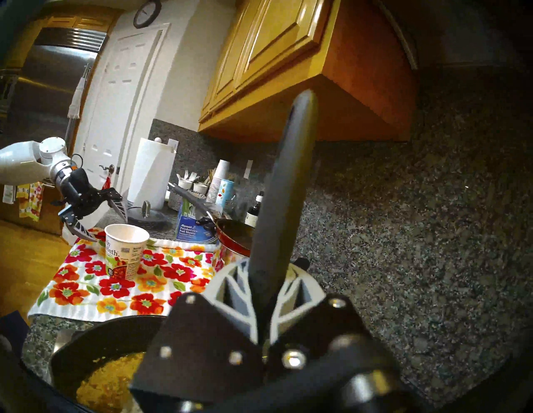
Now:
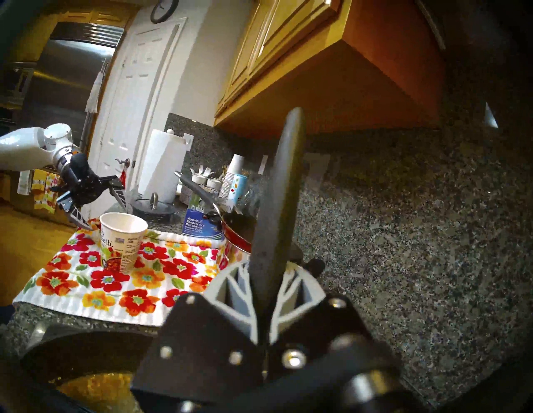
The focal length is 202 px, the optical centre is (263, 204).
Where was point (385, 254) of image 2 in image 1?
[361, 251]
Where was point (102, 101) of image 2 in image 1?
[85, 106]
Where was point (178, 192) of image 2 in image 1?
[167, 198]
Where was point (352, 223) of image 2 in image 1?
[332, 224]
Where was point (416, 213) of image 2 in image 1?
[386, 215]
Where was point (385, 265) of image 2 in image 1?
[361, 261]
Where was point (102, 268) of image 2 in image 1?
[108, 276]
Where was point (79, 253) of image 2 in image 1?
[84, 264]
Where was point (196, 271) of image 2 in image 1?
[194, 275]
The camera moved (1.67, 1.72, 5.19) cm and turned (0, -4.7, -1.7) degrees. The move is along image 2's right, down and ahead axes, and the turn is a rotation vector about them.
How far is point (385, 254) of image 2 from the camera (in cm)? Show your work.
In image 1: (361, 251)
Lens distortion: too large to triangulate
Estimated depth ≈ 40.1 cm
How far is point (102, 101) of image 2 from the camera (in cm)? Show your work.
In image 1: (85, 106)
Lens distortion: too large to triangulate
Estimated depth ≈ 166.1 cm
